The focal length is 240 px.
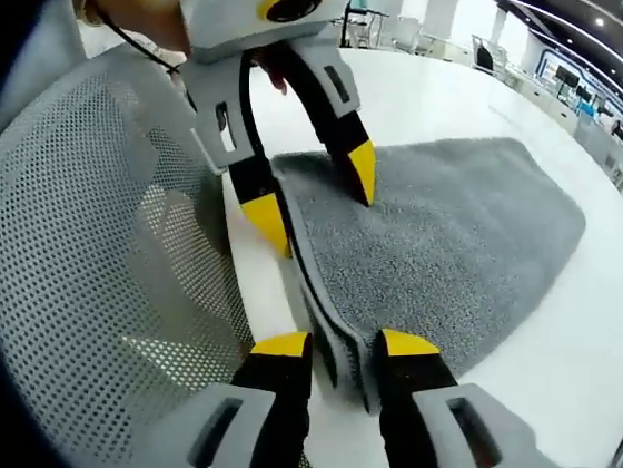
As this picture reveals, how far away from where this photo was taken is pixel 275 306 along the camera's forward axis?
13.8 cm

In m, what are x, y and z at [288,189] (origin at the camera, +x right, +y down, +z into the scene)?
(-0.016, -0.030, 0.160)

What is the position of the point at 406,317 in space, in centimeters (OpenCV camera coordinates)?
(5.2, 4.7, 11.7)

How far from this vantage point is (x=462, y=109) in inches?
12.83

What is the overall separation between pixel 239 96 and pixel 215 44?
35mm

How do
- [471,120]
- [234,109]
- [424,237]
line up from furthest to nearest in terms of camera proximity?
[471,120] → [424,237] → [234,109]

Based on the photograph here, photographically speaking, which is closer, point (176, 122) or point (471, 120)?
point (176, 122)

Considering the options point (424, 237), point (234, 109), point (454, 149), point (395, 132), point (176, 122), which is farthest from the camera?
point (395, 132)

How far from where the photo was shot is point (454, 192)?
17.0cm

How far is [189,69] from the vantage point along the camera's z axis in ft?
0.281

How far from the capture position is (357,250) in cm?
14.2

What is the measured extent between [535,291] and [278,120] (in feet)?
1.056

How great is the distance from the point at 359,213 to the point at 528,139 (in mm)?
469

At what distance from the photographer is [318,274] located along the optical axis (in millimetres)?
134

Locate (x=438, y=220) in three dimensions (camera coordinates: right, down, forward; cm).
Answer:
(9.3, -1.0, 15.4)

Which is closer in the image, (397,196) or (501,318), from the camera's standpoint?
(501,318)

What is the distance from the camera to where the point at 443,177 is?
0.590 ft

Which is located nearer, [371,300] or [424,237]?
[371,300]

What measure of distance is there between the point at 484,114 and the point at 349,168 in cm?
41.7

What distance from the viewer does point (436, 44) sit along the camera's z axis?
2390mm

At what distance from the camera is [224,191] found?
19.6cm

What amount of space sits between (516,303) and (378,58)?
69.0cm

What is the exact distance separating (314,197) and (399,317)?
0.096 meters
